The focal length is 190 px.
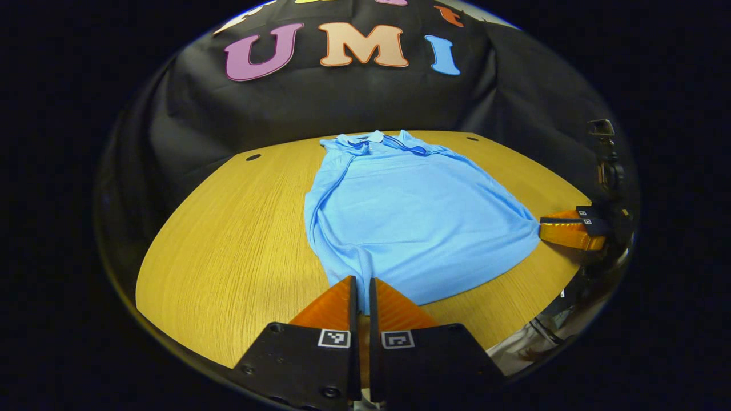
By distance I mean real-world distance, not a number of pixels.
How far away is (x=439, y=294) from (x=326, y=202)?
193 millimetres

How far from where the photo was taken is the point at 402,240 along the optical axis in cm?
18.9

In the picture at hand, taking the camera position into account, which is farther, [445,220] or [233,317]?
[445,220]

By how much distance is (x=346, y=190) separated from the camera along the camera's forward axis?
0.921 ft

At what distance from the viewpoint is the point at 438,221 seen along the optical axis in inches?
8.23

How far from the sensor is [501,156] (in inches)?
17.23

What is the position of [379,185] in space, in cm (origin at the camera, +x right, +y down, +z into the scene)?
(2.4, -4.3, 28.7)

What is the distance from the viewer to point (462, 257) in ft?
0.527

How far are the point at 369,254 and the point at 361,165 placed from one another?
23.9 centimetres

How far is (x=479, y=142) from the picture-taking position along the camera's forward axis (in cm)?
56.0

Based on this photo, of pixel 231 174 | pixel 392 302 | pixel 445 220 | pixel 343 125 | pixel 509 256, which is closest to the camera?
pixel 392 302

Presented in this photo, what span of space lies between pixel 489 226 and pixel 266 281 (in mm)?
267

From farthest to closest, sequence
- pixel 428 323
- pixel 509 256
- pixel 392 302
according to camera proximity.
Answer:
pixel 509 256, pixel 392 302, pixel 428 323

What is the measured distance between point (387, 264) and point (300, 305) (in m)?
0.091

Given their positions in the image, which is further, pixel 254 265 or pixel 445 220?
pixel 445 220

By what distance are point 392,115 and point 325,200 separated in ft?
1.897

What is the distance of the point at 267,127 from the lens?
0.554m

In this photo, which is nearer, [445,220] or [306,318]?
[306,318]

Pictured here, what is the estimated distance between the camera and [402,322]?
83 millimetres

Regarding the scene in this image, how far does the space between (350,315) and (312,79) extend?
0.723m

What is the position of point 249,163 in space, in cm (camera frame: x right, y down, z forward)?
(-35.0, -15.8, 46.0)

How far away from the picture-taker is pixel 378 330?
7.5 cm

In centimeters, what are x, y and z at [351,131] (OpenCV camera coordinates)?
(-5.0, -34.8, 65.3)
